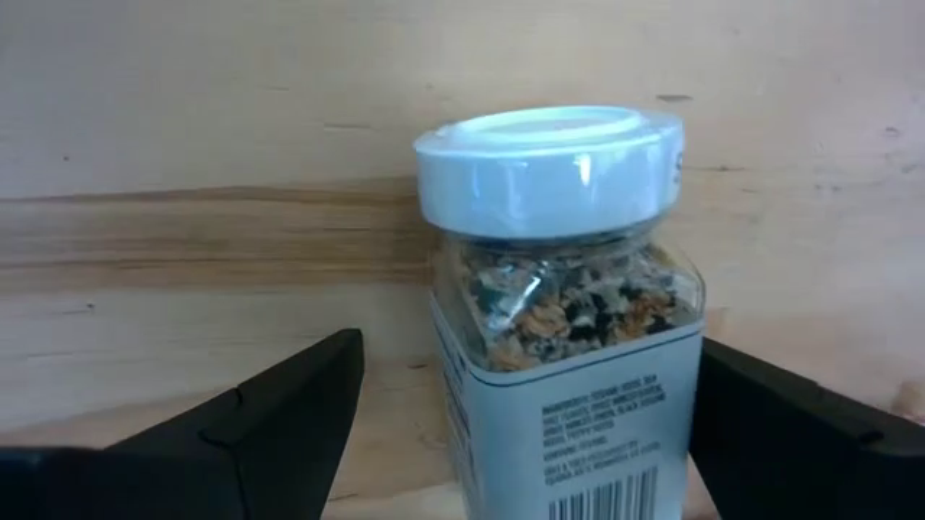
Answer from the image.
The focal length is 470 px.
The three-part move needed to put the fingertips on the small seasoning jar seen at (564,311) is 5 mm to the right, 24 mm up and 32 mm back.
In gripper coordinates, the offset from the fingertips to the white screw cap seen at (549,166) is 1 mm to the right, 46 mm up and 34 mm back.
